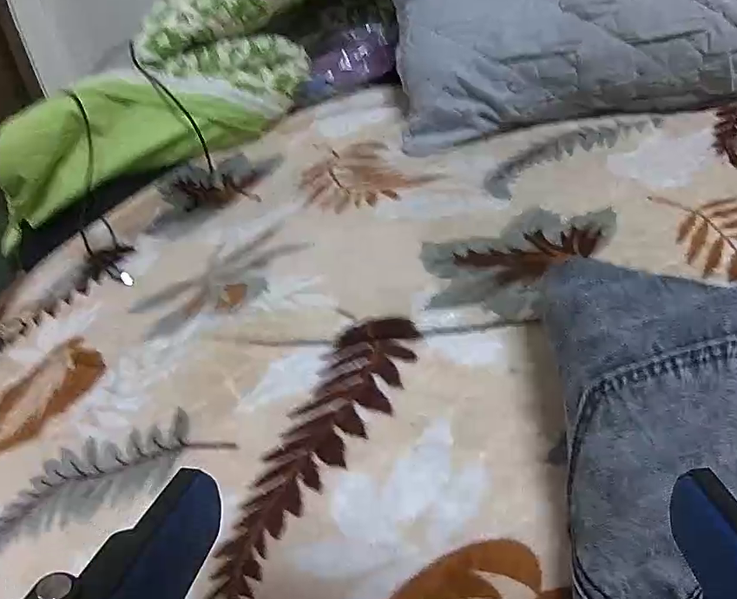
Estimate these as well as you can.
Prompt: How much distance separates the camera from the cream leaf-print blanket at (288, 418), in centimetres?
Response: Maybe 30.3 centimetres.

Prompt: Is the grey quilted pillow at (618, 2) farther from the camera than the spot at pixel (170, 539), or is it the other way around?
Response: The grey quilted pillow at (618, 2) is further.

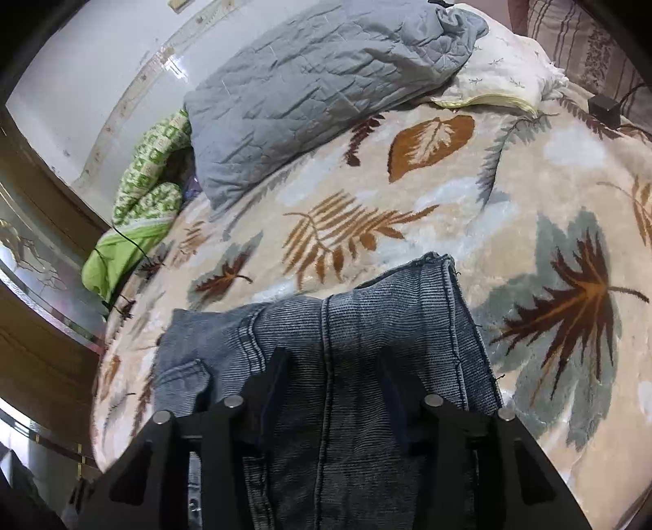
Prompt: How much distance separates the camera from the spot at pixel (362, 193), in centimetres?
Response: Maybe 26.3 centimetres.

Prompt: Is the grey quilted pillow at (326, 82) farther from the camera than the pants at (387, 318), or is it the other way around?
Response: The grey quilted pillow is further.

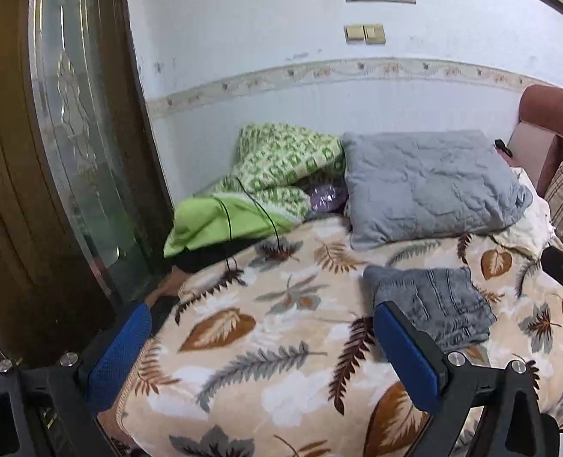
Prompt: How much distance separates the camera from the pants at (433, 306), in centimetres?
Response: Maybe 43.6 centimetres.

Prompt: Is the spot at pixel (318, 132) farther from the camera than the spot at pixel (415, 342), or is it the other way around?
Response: The spot at pixel (318, 132) is further.

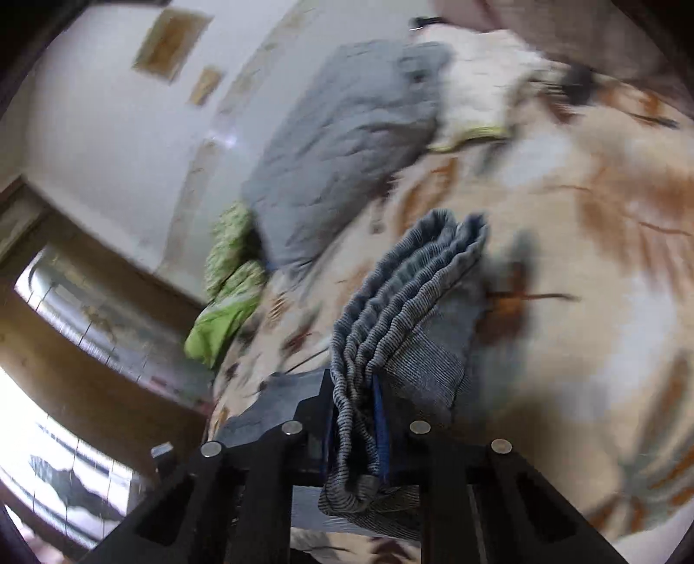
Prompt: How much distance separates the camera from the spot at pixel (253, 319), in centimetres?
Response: Maybe 82.5 centimetres.

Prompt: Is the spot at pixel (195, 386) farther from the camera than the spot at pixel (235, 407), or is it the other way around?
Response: The spot at pixel (195, 386) is further.

